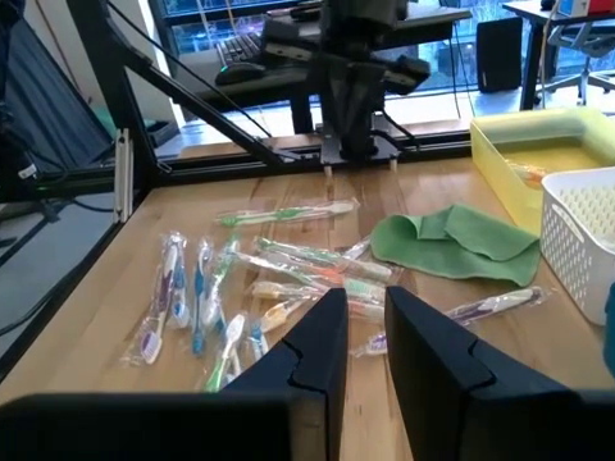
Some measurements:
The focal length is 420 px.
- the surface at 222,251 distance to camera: 20.9 inches
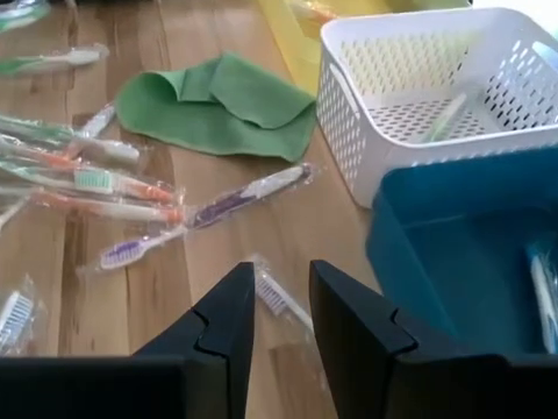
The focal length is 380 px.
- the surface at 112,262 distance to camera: 10.1 inches
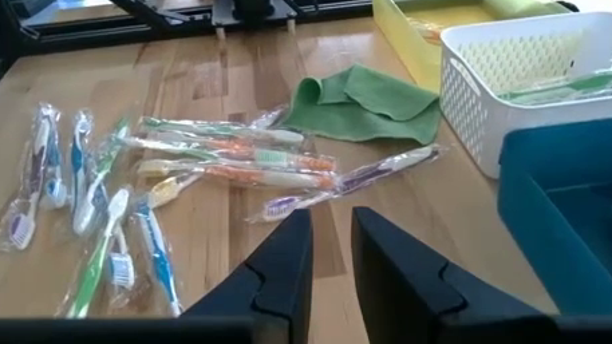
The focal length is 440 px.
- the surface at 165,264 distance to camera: 13.0 inches
